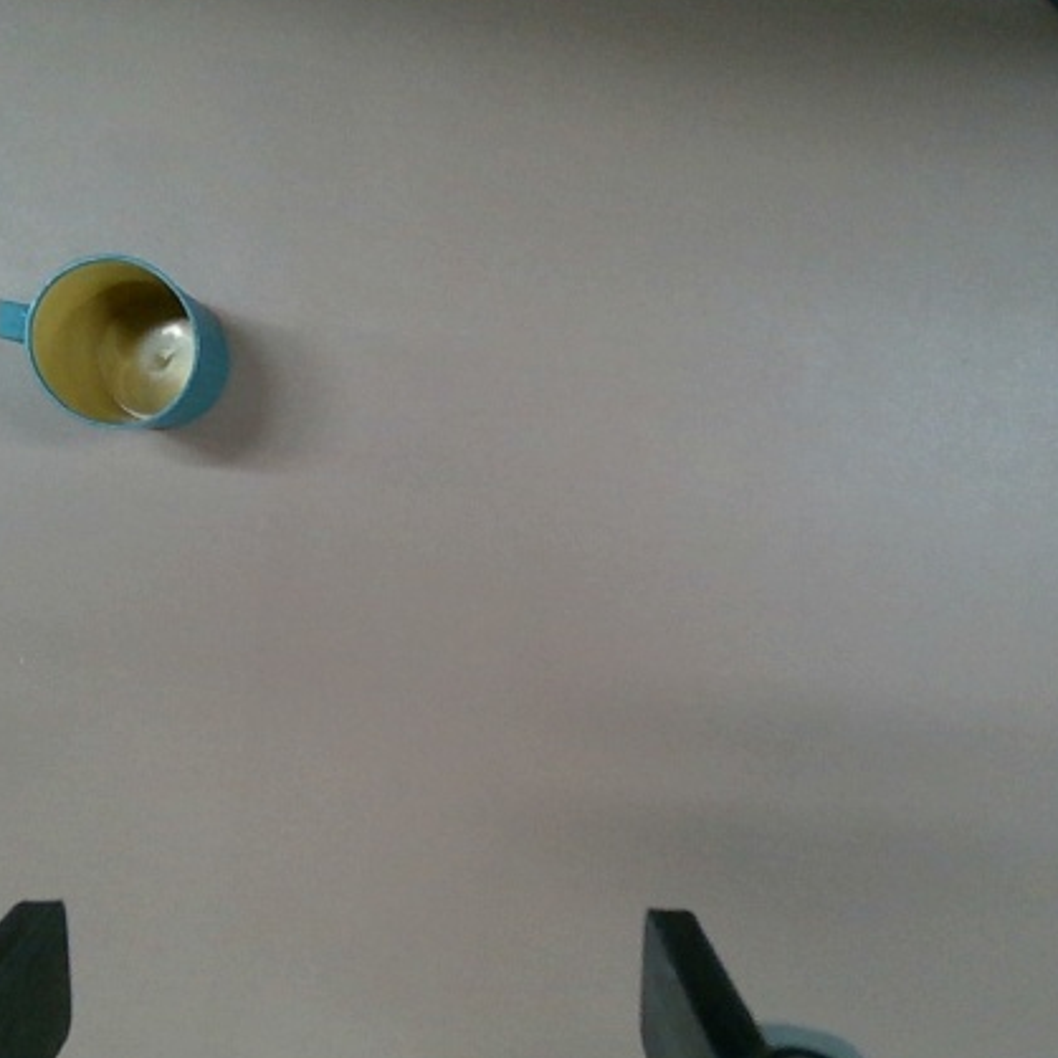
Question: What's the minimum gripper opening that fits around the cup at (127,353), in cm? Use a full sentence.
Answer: Measured across, the cup at (127,353) comes to 10 centimetres.

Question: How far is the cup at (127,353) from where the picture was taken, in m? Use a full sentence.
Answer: The range from the camera to the cup at (127,353) is 0.56 metres.

